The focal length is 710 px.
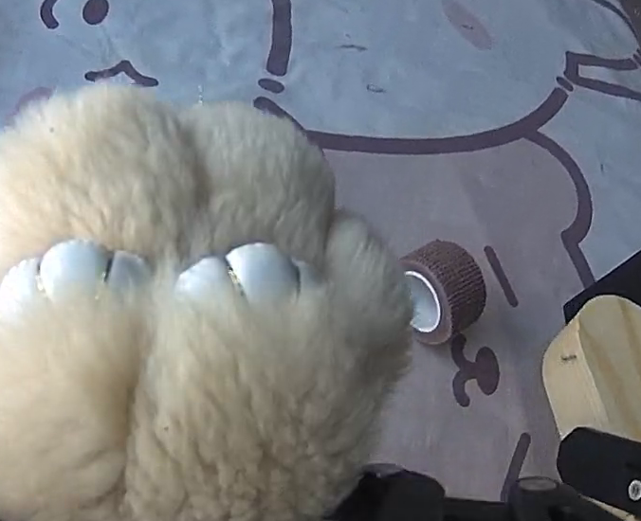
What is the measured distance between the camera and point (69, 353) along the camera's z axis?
92 mm

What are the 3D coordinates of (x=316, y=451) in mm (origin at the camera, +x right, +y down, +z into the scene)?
(0, 27, 99)

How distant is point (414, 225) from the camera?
14.67 inches

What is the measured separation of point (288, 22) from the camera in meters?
0.415

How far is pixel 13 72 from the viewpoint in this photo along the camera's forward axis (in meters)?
0.337

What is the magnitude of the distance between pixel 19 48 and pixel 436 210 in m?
0.242

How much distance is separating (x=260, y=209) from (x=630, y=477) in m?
0.129

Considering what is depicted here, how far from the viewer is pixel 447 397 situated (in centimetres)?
33.4

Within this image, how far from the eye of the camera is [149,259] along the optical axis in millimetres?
108

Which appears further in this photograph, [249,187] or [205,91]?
[205,91]

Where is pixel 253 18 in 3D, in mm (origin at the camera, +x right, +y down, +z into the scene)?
(-36, -145, 407)

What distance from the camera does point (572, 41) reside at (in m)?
0.515

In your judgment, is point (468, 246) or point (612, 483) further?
point (468, 246)

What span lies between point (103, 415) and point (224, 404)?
0.017 m

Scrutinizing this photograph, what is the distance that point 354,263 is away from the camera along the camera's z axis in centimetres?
12.3

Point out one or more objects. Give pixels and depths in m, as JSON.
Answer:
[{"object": "brown tape roll", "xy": [441, 291], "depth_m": 0.312}, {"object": "fluffy cream plush paw", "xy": [152, 305], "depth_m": 0.099}, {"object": "board", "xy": [616, 381], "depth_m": 0.209}]

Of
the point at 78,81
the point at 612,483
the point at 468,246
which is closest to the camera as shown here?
the point at 612,483

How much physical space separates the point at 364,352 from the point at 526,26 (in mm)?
463
